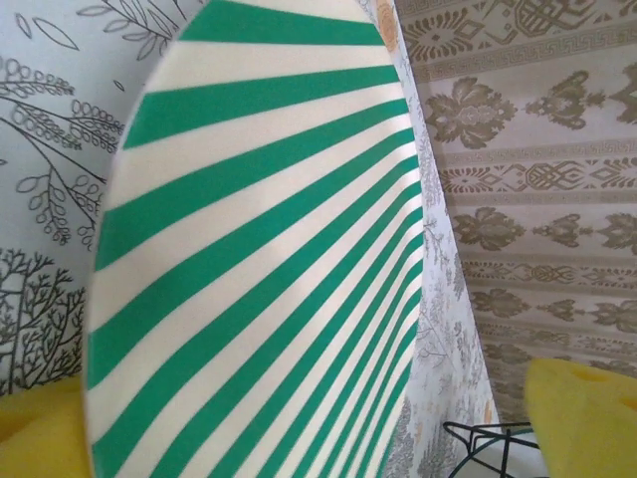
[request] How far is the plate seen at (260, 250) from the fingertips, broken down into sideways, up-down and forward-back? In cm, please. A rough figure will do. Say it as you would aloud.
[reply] Left two centimetres, up one centimetre, forward six centimetres.
